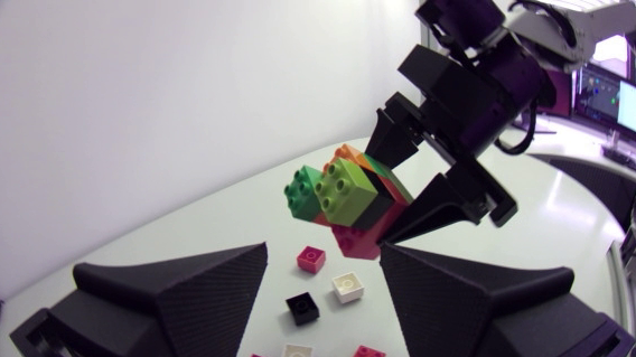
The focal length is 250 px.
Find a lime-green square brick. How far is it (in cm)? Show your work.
Pixel: (345, 190)
Edge pixels: (323, 176), (363, 210)
Span in the image = sqrt((363 - 323)^2 + (210 - 176)^2) = 52 px
Physical span ≈ 3.4 cm
Distance from the camera = focal length * physical span / span in the image = 250 * 3.4 / 52 = 16.3 cm
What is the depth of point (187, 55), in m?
0.472
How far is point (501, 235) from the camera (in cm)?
37.4
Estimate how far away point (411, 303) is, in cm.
8.7
